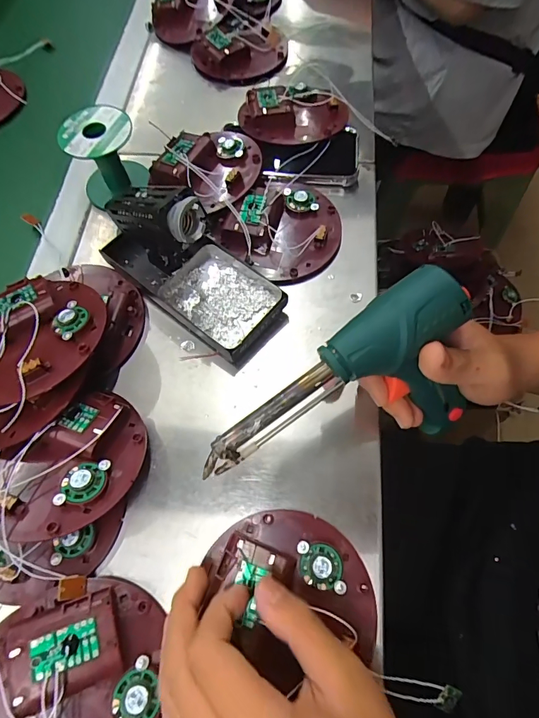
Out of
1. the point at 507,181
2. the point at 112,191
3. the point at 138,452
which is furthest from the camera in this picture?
the point at 507,181

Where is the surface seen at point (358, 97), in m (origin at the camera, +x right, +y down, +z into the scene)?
(0.197, -0.576, 0.878)

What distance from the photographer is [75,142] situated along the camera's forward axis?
367 millimetres

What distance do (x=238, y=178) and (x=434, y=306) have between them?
255 millimetres

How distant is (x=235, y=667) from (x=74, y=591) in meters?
0.131

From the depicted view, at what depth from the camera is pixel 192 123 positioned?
1.573ft

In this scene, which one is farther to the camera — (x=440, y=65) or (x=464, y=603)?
(x=440, y=65)

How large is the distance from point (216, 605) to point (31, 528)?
0.133 meters

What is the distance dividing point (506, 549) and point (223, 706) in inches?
10.53

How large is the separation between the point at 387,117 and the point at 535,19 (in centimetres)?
23.3

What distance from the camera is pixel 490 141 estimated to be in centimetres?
75.3

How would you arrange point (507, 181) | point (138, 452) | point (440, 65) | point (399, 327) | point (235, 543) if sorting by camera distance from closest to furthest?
1. point (399, 327)
2. point (235, 543)
3. point (138, 452)
4. point (440, 65)
5. point (507, 181)

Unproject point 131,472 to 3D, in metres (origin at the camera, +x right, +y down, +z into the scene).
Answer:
(-0.100, 0.082, 0.287)

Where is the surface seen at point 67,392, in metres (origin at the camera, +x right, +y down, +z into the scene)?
(-0.153, 0.025, 0.303)

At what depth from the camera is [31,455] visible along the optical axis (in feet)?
0.978

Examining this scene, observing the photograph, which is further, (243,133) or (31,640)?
(243,133)

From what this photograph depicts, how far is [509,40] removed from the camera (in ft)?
1.995

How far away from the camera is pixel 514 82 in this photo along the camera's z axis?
67.7cm

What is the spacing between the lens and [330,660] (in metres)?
0.203

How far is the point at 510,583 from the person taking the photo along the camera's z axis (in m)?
0.320

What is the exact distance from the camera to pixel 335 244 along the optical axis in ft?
1.262

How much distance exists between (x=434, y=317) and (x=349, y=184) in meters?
0.253

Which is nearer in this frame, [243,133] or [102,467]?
[102,467]
